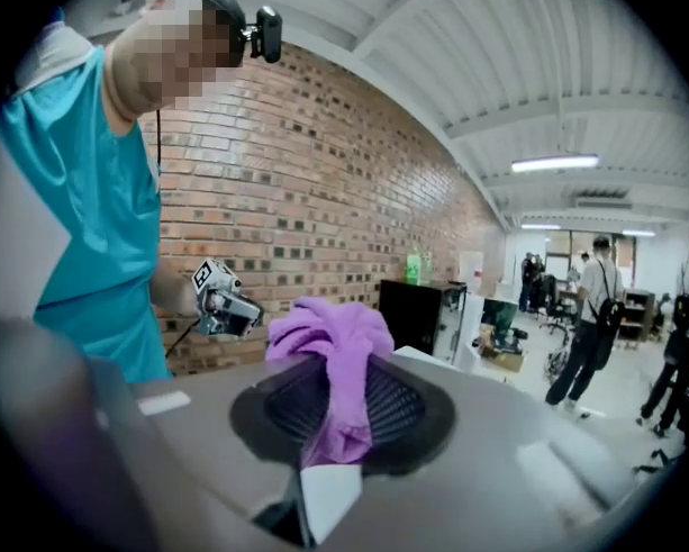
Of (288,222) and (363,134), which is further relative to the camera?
(363,134)

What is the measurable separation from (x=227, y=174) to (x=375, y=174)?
0.800 metres

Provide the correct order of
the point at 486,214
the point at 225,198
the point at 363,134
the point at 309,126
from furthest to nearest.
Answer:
the point at 486,214 → the point at 363,134 → the point at 309,126 → the point at 225,198

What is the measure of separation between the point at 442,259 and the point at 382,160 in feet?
3.540

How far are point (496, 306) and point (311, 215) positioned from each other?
9.842ft

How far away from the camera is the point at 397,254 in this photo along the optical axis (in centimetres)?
111.8

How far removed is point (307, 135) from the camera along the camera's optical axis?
67.0cm

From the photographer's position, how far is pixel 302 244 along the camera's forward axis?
2.472 ft

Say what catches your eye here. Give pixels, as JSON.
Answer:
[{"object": "cloth", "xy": [334, 360]}]

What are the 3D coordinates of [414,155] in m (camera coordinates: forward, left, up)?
(1.119, -0.558, 0.959)

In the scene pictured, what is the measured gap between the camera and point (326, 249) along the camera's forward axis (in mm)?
823

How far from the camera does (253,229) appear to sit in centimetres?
62.7

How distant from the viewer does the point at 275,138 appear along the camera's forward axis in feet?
1.964

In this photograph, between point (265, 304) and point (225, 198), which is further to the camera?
point (265, 304)

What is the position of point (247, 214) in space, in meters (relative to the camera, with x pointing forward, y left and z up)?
(0.604, 0.389, 0.246)

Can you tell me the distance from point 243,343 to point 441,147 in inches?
90.51

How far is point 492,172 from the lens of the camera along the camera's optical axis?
215.3cm

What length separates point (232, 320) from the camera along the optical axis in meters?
0.327
